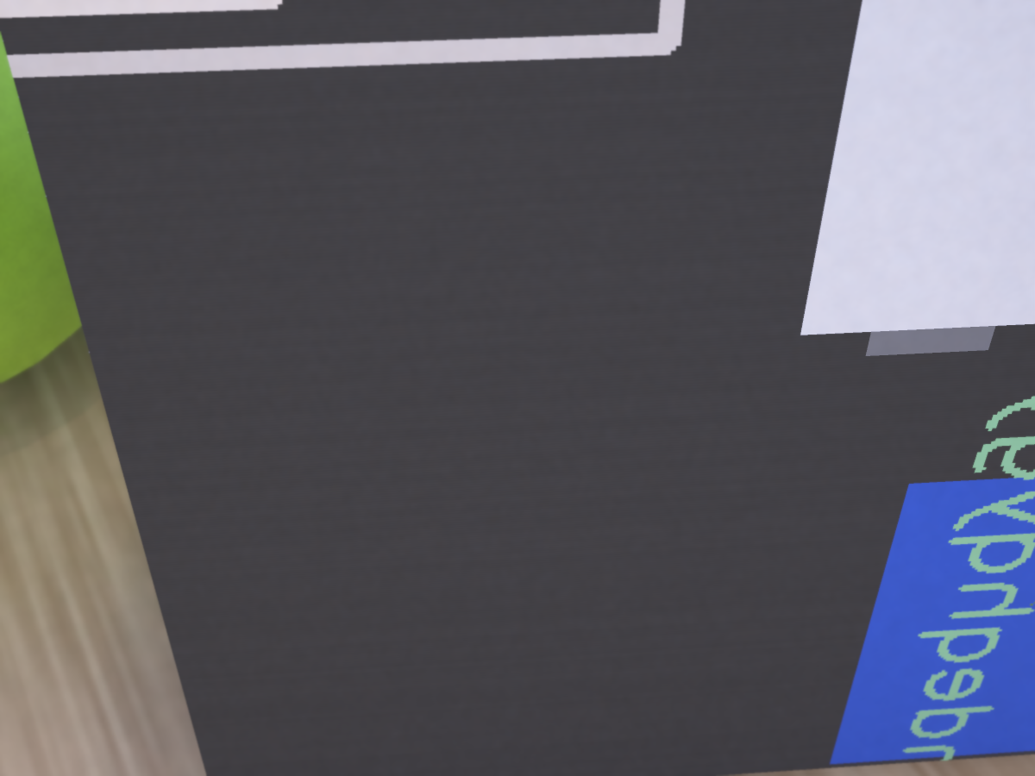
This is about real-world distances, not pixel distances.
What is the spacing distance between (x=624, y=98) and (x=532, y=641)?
70 mm

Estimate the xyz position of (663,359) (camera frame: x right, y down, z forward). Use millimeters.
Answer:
(14, -3, 125)

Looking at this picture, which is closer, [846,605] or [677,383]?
[677,383]

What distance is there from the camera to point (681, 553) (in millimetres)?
144

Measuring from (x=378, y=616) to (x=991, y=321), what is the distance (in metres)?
0.072

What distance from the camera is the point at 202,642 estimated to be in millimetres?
148

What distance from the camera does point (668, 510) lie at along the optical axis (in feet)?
0.456

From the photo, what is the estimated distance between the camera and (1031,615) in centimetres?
15.6

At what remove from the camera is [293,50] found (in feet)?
0.333

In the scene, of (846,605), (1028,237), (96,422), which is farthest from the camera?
(96,422)

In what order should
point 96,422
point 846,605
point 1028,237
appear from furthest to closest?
point 96,422, point 846,605, point 1028,237

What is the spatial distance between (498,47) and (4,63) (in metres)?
0.118

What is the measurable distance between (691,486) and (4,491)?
12.7 cm

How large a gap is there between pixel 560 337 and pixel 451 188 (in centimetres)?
1.9

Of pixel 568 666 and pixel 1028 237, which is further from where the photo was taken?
pixel 568 666

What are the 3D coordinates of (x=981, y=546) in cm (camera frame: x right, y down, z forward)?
(5.1, 1.8, 14.7)

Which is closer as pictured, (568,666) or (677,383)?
(677,383)

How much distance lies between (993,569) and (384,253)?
0.265ft

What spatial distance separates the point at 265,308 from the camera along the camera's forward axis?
11.8 centimetres

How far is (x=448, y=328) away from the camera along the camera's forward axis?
0.121m

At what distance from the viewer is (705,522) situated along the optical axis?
141 mm

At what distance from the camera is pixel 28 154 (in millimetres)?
193

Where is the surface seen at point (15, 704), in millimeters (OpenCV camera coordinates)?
(-69, 44, 183)
